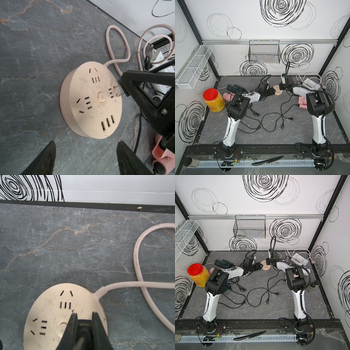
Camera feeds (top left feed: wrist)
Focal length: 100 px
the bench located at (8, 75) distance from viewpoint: 11 centimeters
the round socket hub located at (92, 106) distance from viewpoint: 13 centimeters
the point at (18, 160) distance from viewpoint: 10 centimeters
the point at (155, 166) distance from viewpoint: 24 centimeters
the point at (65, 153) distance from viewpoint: 13 centimeters
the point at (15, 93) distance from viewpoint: 11 centimeters
